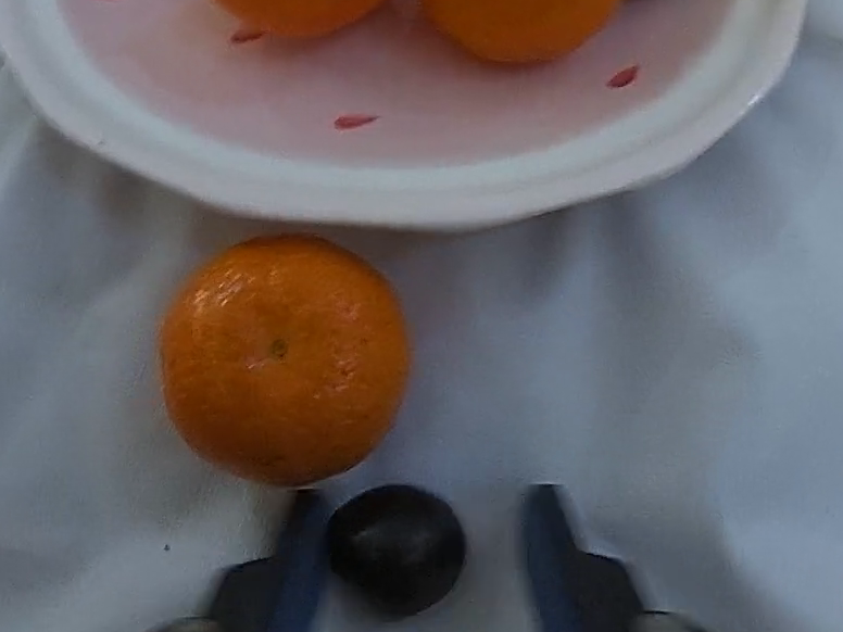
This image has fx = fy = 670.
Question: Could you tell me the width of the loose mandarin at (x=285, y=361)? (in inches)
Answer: I'd put it at 1.6 in.

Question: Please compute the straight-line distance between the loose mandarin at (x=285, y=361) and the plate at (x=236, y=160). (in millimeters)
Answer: About 38 mm apart.

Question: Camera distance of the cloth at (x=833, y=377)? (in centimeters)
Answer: That's 11.4 cm.

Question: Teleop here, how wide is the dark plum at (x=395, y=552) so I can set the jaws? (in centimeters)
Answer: Something like 2.2 cm.

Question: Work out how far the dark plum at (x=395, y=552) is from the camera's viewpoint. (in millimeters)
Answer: Its depth is about 107 mm.

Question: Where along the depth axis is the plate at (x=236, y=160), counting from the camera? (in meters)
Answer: 0.112 m from the camera.

